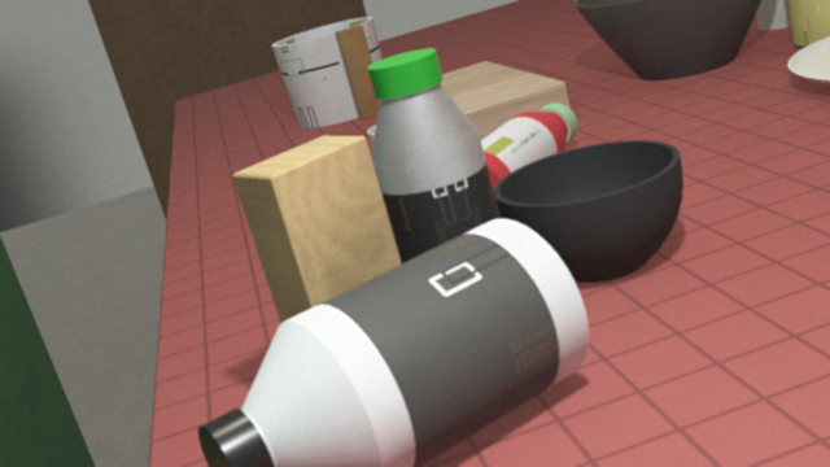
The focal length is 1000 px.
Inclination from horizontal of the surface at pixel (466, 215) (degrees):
90
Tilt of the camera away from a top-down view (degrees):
72
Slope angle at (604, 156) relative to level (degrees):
87
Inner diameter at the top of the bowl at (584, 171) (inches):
3.3
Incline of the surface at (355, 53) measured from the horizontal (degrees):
90
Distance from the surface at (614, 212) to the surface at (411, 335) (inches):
5.7
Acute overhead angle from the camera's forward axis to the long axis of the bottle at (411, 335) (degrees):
60
